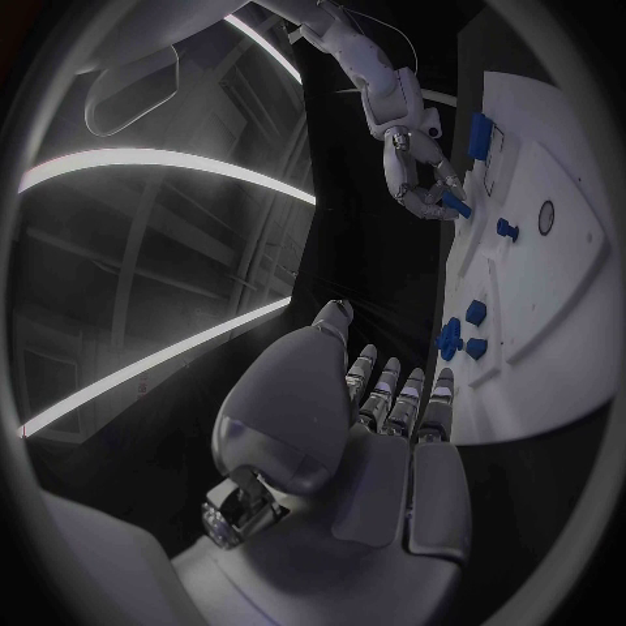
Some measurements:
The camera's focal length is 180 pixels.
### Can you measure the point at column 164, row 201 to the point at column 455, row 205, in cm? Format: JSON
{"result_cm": 238}

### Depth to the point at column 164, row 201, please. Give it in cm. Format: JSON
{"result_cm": 140}

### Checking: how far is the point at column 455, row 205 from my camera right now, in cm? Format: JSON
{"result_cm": 18}

